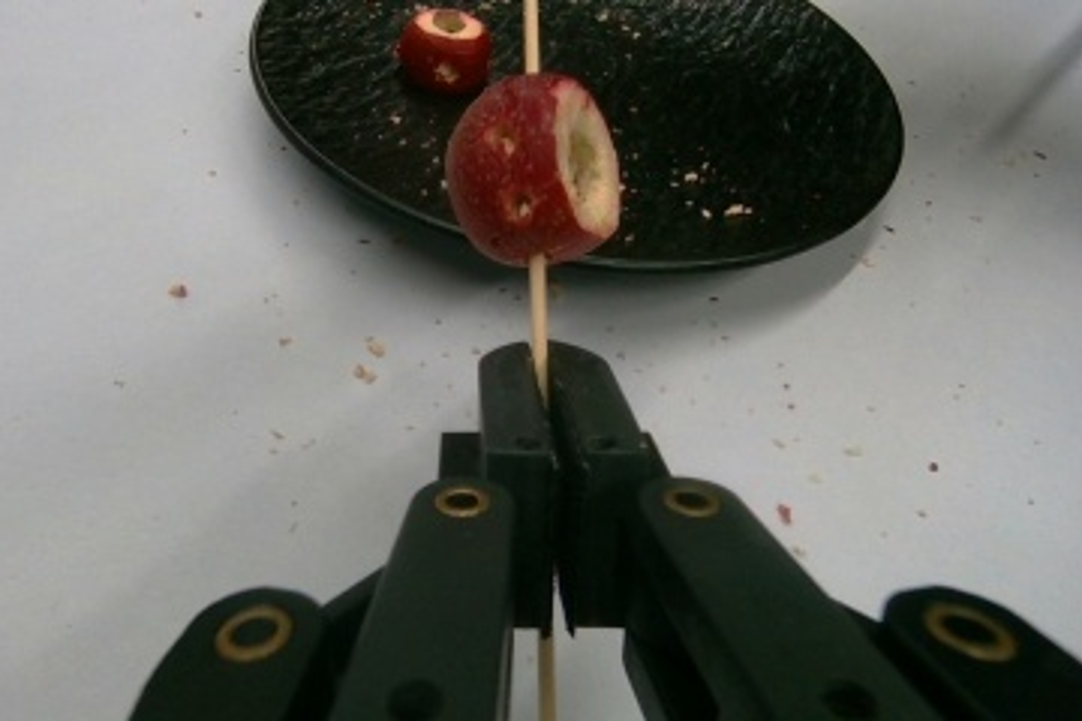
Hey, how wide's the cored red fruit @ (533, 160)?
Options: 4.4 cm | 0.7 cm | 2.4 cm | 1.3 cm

2.4 cm

